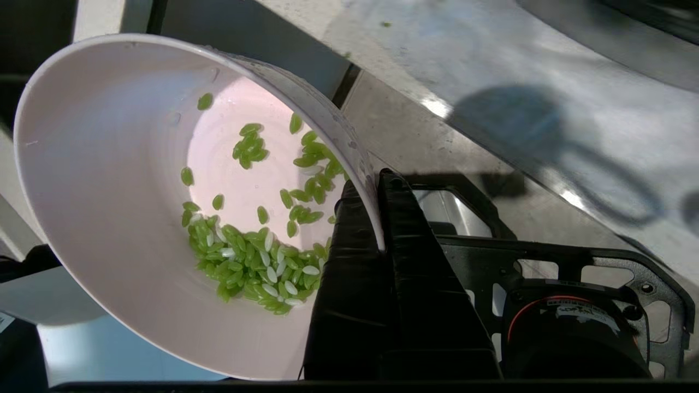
nearer the camera? the spot at pixel (669, 91) or the spot at pixel (414, 142)
Format: JSON
Answer: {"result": "spot at pixel (669, 91)"}
What's the range from the camera to the spot at pixel (463, 111)? Report lengths in cm. Format: JSON
Answer: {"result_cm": 31.1}
how far away is the spot at pixel (680, 186) from the camera in this shot
Report lengths in cm. Format: JSON
Answer: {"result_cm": 26.5}
How far into the scene is the spot at pixel (674, 77), counting from the camera? Report lengths in cm. Format: JSON
Answer: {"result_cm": 24.2}
From the camera's point of view, is the spot at pixel (506, 112) more than 19cm away? Format: JSON
Answer: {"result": true}
I'd like to know the distance between the spot at pixel (669, 91) and the spot at pixel (674, 77). Report lengths in cm. Format: JSON
Answer: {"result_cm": 1.1}
